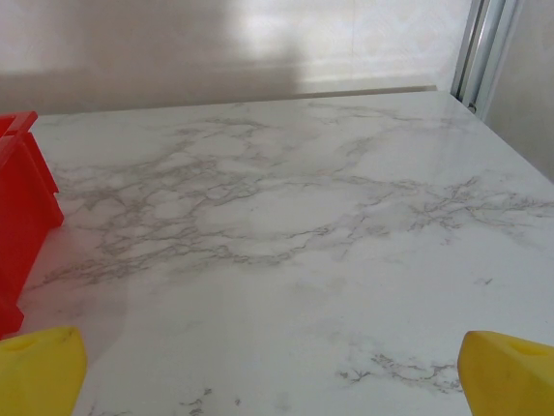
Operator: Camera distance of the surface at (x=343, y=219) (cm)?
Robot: 28.2
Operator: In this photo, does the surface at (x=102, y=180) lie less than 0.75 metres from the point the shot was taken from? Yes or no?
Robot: Yes.
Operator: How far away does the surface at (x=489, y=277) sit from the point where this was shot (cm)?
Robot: 23.5
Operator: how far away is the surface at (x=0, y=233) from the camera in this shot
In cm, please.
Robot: 20.6
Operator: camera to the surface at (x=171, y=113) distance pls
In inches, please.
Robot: 17.1
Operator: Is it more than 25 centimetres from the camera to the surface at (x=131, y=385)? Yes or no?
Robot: No.
